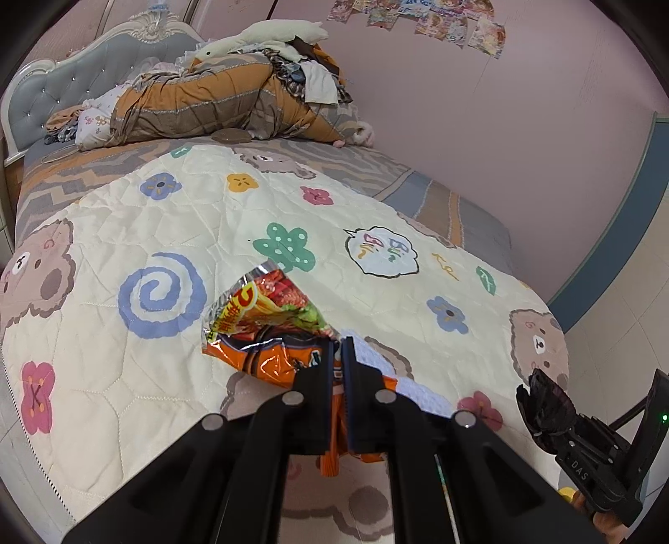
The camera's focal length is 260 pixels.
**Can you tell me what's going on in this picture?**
A black gripper holds a colourful snack wrapper over a bed with a cream patterned quilt, while another gripper on the right holds something black and crumpled.

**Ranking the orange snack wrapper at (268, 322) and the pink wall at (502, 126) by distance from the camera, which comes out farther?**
the pink wall

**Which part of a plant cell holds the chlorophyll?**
The chloroplast

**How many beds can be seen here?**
There is one bed.

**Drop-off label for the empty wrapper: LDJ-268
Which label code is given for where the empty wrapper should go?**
LDJ-268

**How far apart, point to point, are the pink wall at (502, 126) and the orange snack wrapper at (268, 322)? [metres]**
around 1.676 m

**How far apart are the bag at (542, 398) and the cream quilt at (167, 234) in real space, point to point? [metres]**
around 0.462 m

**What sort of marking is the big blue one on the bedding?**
A spiral swirl

